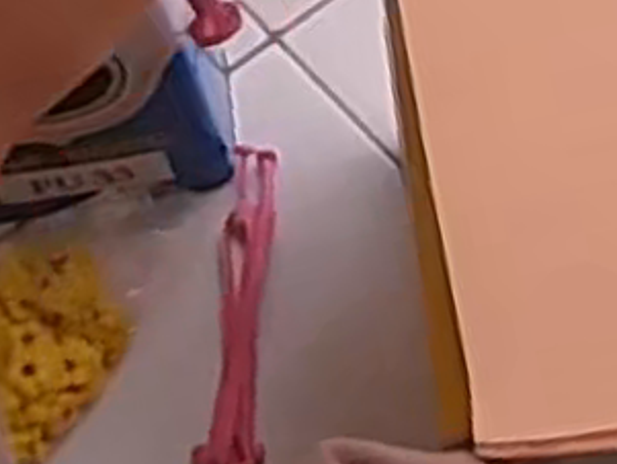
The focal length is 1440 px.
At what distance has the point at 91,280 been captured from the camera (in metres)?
0.811

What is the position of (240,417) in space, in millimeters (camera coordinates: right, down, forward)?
(-36, 100, 792)

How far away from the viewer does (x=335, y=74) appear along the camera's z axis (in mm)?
882

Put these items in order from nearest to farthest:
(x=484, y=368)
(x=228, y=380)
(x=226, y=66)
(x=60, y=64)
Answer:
(x=60, y=64)
(x=484, y=368)
(x=228, y=380)
(x=226, y=66)

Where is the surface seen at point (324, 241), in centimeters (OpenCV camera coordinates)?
(1.0, 0.5, 84.2)

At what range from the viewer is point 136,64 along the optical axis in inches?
28.63

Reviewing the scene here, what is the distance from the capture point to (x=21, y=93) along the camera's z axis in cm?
30.1

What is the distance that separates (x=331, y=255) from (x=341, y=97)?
10.2cm

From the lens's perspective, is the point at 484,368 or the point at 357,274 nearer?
the point at 484,368

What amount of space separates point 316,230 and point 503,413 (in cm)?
32.3

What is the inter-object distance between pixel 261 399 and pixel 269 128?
16.9 cm

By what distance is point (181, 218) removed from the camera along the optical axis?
835 mm

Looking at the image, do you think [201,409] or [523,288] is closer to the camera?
[523,288]

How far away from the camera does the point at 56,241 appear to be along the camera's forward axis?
808mm

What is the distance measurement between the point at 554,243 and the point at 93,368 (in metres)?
0.346

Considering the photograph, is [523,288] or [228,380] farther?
[228,380]

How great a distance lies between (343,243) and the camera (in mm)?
845

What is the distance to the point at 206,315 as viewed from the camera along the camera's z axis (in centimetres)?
82.6

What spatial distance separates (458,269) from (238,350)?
273 millimetres

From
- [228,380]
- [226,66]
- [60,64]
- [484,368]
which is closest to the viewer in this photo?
[60,64]

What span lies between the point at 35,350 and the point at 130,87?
0.156 m

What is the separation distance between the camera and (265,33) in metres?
0.895

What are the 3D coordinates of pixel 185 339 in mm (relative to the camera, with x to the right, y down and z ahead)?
(-68, 60, 819)
